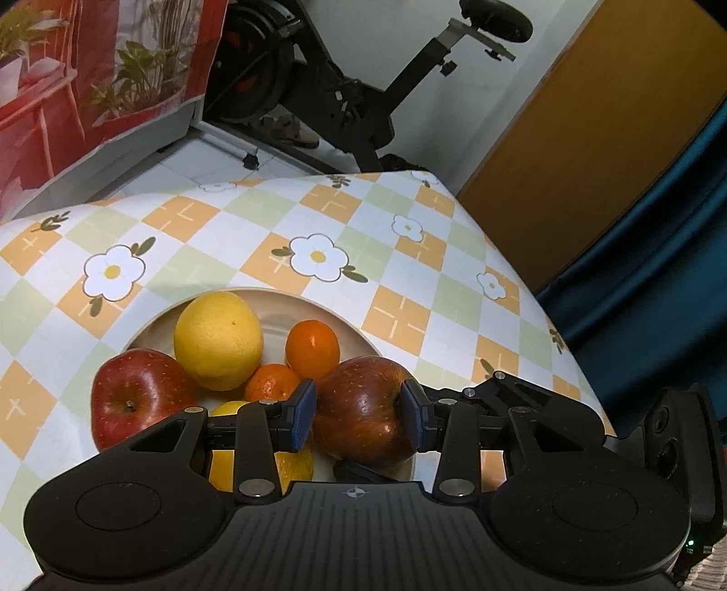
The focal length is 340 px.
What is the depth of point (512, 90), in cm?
89.8
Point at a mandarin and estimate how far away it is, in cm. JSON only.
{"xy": [312, 349], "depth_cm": 21.0}
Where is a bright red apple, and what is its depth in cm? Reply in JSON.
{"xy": [136, 396], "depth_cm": 13.1}
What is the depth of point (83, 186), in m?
0.645
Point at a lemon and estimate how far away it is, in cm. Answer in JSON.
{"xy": [219, 341], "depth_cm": 17.0}
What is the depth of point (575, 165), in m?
0.540
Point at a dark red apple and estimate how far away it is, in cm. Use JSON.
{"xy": [364, 409], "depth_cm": 14.1}
